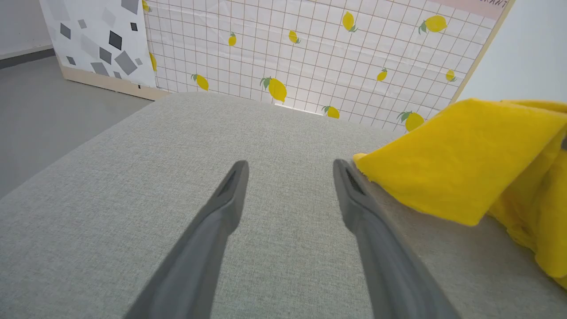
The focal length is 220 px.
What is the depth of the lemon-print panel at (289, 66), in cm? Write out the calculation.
Actual span ≈ 124.3 cm
Endpoints: (157, 66), (474, 66)
Apparent span = 474 − 157 = 317 px
Distance = focal length × actual span ÷ apparent span = 220 × 124.3 ÷ 317 = 86.3 cm
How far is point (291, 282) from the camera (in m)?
0.17
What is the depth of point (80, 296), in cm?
14.5
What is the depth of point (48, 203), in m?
0.20
